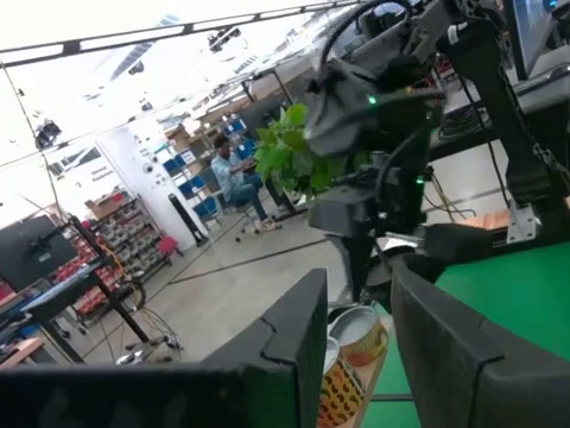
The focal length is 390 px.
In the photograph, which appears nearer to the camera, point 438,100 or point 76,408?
point 76,408

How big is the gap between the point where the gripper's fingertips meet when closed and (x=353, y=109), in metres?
0.228

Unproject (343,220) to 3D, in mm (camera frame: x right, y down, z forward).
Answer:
(58, 6, 369)

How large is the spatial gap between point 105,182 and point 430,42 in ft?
17.266

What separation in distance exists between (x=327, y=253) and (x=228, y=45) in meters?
3.346

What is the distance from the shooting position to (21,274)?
2759 millimetres

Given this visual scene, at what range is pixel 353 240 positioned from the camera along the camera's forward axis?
39.7cm

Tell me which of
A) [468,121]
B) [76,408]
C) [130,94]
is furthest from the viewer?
[130,94]

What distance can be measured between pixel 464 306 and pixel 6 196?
4.760m

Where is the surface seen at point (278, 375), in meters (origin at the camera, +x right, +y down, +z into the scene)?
(-0.001, 0.020, 0.049)

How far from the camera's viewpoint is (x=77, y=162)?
4.899m

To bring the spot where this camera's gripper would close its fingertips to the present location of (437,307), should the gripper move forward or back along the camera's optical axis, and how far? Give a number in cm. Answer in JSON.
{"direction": "back", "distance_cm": 3.1}

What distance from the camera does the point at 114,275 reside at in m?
3.521

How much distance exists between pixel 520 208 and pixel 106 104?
16.598 feet

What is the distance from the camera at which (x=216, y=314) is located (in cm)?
339.6

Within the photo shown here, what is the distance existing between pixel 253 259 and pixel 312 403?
13.645ft

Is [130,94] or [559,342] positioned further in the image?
[130,94]

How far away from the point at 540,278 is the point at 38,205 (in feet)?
15.116

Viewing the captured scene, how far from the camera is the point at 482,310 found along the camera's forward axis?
606 millimetres

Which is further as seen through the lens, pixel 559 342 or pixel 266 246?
pixel 266 246

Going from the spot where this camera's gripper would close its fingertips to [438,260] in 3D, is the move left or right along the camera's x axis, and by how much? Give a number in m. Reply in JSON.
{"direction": "right", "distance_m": 0.121}

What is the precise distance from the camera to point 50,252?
2.906 meters

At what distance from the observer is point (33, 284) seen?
2837 millimetres

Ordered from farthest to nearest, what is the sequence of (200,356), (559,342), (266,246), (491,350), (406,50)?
(266,246) → (200,356) → (559,342) → (406,50) → (491,350)

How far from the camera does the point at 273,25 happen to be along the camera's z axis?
16.745ft

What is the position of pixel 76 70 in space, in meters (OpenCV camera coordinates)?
(-2.269, -1.571, 4.466)

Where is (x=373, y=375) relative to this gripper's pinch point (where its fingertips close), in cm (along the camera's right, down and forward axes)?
(7.4, 15.3, 29.5)
